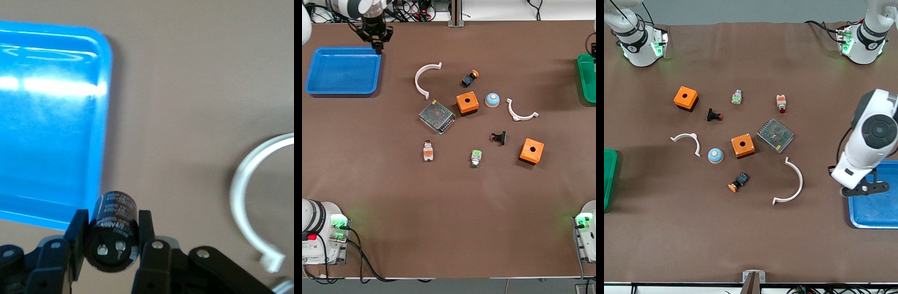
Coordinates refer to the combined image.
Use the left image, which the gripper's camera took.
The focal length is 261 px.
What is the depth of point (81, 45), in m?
0.323
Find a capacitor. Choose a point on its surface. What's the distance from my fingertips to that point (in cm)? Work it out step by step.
Where the fingertips would meet: at (112, 234), depth ≈ 16.4 cm
Capacitor: at (112, 221), depth ≈ 14.0 cm
Forward = object depth - fingertip depth = 14.0 - 16.4 = -2.4 cm
Right of the fingertips ≈ 0.2 cm
Down from the fingertips ≈ -1.6 cm
Total distance = √(forward² + right² + down²) = √((-2.4)² + 0.2² + (-1.6)²) = 2.9 cm
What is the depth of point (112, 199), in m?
0.165
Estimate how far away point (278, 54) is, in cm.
31.1
